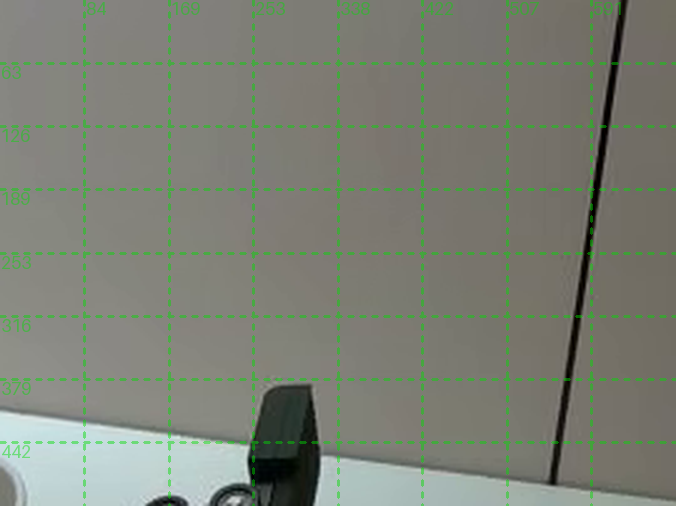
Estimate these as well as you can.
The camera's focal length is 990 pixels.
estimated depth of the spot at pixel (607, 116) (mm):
486
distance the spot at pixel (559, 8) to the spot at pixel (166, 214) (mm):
236
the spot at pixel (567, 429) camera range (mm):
546
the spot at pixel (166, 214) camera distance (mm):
550
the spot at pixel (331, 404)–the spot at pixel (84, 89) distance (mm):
216
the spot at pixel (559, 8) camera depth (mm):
470
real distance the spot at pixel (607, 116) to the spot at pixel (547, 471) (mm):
203
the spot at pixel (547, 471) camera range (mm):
557
